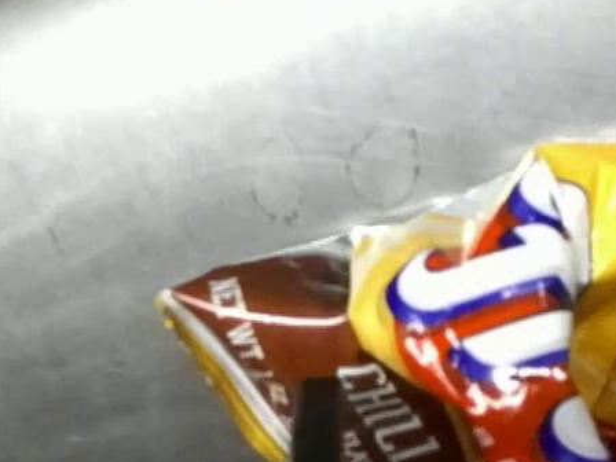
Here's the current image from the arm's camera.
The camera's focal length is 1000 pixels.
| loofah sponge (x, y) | Can't see any loofah sponge |
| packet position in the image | (516, 382) |
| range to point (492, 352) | 145 mm |
